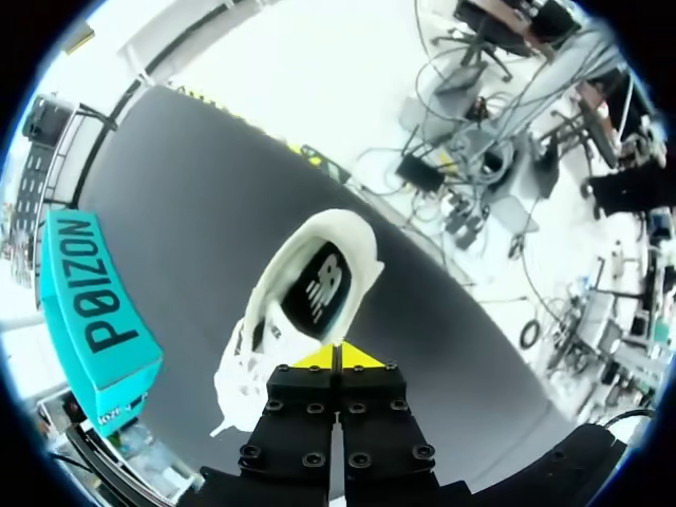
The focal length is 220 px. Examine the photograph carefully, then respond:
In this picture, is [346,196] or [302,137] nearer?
[346,196]

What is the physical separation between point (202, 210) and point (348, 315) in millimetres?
238

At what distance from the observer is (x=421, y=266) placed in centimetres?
24.3

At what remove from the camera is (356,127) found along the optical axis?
3.264 ft

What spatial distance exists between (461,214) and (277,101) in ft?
3.796

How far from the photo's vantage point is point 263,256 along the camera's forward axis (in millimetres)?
251

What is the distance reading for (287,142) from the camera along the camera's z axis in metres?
1.018

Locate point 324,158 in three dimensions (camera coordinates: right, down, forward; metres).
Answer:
(-0.069, -0.486, 1.005)

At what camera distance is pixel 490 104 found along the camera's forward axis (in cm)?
64.7

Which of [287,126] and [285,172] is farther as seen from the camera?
[287,126]

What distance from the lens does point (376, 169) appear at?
35.22 inches

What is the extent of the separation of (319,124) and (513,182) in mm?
966

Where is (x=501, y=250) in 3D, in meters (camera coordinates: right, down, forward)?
(0.810, -0.042, 0.903)

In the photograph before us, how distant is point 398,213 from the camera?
0.903 metres

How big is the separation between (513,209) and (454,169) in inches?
12.45

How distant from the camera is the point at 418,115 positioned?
709 mm

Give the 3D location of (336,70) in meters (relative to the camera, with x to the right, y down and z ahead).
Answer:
(-0.016, -1.171, 1.015)

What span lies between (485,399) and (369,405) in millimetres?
320

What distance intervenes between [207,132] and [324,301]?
303 mm

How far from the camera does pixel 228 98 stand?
41.26 inches

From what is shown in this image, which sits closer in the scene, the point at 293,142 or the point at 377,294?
the point at 377,294
